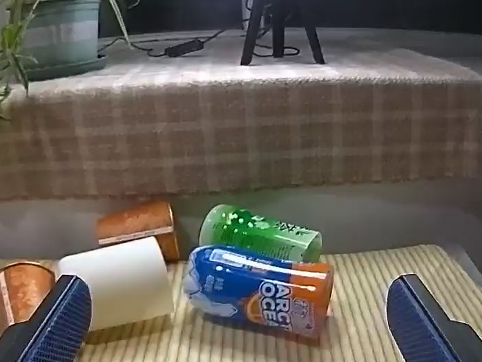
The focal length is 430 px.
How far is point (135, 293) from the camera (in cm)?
33.9
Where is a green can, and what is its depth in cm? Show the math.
Pixel: (230, 226)
Edges: (203, 223), (321, 243)
Span in the image = sqrt((321 - 203)^2 + (243 - 223)^2) = 120 px
Physical span ≈ 12.1 cm
Depth = focal length * physical span / span in the image = 430 * 12.1 / 120 = 43.4 cm
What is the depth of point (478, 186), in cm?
50.3
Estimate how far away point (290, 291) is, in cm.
32.6
